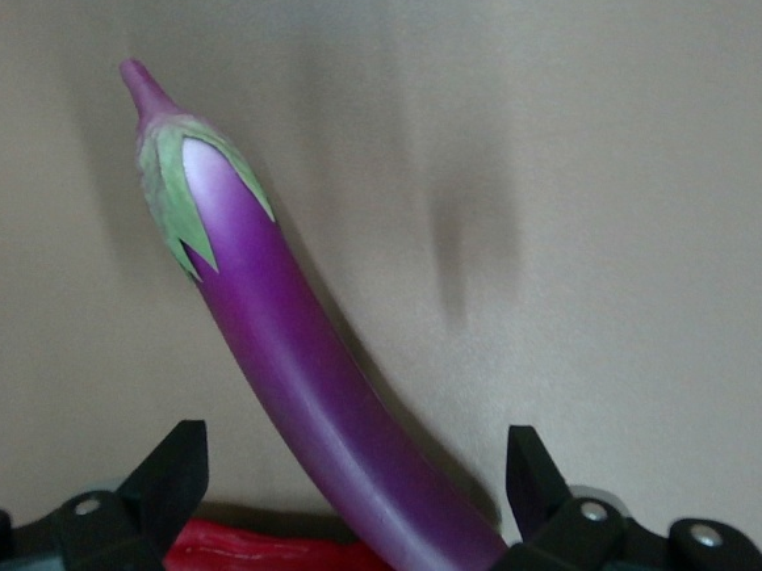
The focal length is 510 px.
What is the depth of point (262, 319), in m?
0.159
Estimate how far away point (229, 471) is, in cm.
22.3
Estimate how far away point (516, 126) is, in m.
0.185
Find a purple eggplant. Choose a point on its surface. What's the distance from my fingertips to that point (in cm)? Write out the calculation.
Where the fingertips would meet: pixel (358, 453), depth ≈ 16.4 cm
Purple eggplant: pixel (402, 506), depth ≈ 17.2 cm
Forward = object depth - fingertip depth = 17.2 - 16.4 = 0.8 cm
Right of the fingertips ≈ 1.4 cm
Down from the fingertips ≈ 2.1 cm
Straight-line distance = √(forward² + right² + down²) = √(0.8² + 1.4² + 2.1²) = 2.6 cm
